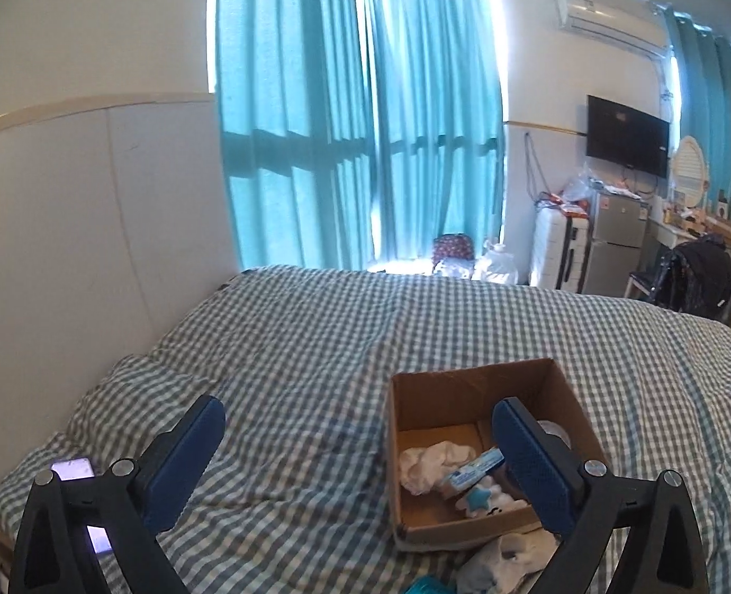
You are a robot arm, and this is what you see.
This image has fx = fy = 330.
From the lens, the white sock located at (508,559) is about 19.8 cm away.
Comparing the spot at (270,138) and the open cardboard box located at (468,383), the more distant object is the spot at (270,138).
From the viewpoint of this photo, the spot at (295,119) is 111.4 cm away.
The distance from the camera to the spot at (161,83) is 47.9 cm.
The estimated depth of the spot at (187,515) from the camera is 26.7 cm.
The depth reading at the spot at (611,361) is 45.2 cm.
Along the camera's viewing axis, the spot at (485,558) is 20.8 cm out.
